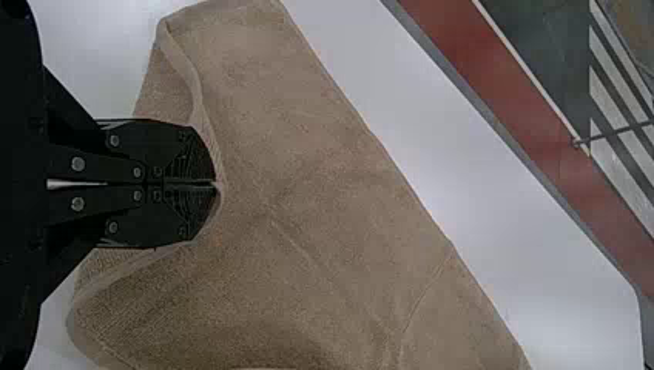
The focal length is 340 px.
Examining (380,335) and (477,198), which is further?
(477,198)

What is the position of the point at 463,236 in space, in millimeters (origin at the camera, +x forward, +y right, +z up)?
(466, 191, -74)

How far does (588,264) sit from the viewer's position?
67.4 centimetres

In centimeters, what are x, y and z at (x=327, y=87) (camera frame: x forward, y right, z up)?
(39.1, 0.1, 11.3)

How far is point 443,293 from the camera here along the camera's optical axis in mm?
417

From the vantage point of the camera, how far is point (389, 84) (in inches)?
17.92

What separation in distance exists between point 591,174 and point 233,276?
3968mm

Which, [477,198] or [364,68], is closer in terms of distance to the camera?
[364,68]

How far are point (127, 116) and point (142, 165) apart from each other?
5.95 inches

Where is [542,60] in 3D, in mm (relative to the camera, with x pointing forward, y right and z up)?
(3166, 2058, 1178)

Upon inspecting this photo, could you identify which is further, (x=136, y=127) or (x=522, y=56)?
(x=522, y=56)

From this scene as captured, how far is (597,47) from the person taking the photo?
4.417 metres

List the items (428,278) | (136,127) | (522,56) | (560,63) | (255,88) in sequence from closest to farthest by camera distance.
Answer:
(136,127) → (255,88) → (428,278) → (522,56) → (560,63)

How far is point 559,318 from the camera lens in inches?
22.00

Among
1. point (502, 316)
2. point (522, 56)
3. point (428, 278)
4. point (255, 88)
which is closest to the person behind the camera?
point (255, 88)

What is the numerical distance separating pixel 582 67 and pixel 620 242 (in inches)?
80.54

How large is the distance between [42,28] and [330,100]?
0.259m

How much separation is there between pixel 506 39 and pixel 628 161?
257.1cm

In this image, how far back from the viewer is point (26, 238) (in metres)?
0.093

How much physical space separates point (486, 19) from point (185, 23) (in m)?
3.014

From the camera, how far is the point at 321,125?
37.1 cm

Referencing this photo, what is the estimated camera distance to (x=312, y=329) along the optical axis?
0.307 meters

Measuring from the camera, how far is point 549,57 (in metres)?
3.319
